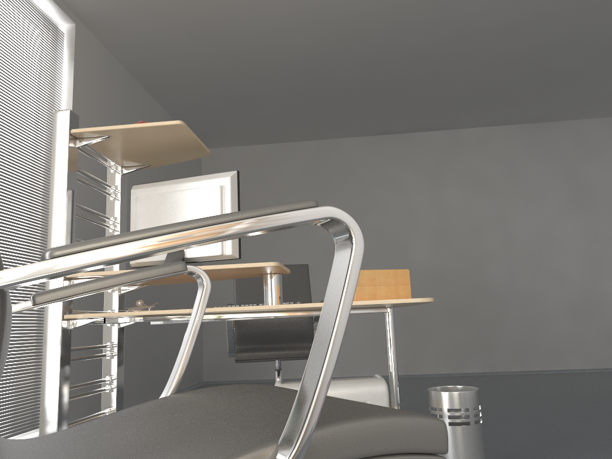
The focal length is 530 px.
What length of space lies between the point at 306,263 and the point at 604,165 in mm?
3775

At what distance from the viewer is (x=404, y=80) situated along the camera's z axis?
5.25 m

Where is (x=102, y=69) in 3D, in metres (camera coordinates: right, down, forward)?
(-1.66, -1.31, 4.32)

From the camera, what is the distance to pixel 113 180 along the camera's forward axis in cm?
260

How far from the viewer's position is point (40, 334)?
3400 millimetres

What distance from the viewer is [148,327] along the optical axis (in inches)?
194

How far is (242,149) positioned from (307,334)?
4115 millimetres

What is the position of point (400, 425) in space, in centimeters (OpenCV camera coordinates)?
(11, 23, 62)

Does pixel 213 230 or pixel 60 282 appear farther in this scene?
pixel 60 282

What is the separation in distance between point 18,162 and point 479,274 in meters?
4.99

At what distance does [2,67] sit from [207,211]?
1.95 meters

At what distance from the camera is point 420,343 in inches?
246

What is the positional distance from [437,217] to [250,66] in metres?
3.01

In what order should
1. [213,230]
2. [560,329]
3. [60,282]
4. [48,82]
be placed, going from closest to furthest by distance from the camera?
[213,230]
[60,282]
[48,82]
[560,329]

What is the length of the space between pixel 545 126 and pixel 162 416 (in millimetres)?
6745

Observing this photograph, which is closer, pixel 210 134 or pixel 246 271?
pixel 246 271

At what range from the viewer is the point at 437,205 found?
21.4ft

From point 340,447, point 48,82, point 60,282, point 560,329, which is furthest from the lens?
point 560,329

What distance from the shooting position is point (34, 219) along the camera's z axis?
3417 mm

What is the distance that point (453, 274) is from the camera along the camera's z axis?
6351mm

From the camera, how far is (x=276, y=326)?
10.6 feet

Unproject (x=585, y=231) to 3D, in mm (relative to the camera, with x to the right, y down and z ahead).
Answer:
(3304, 25, 6268)

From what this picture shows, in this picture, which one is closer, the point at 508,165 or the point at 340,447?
the point at 340,447
